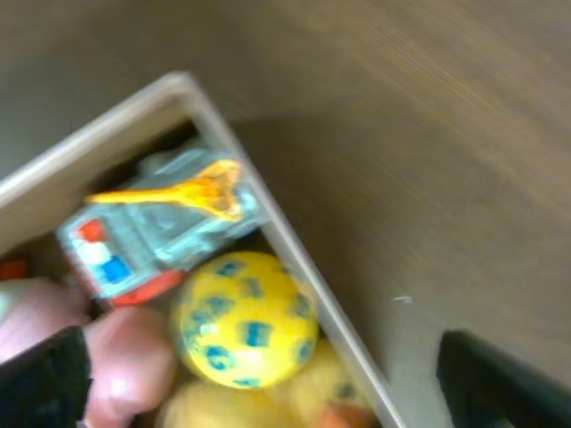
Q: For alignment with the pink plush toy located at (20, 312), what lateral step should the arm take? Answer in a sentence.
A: Laterally, the pink plush toy located at (20, 312) lies away from the gripper tips by 4.8 inches to the left.
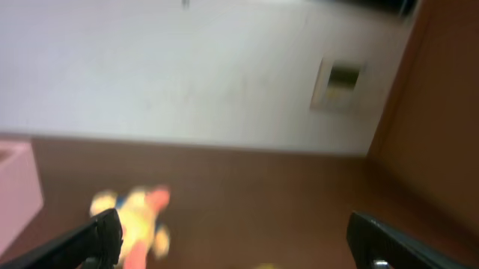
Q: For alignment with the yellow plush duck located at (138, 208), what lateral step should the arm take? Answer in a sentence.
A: Laterally, the yellow plush duck located at (138, 208) lies away from the gripper tips by 5.0 inches to the left.
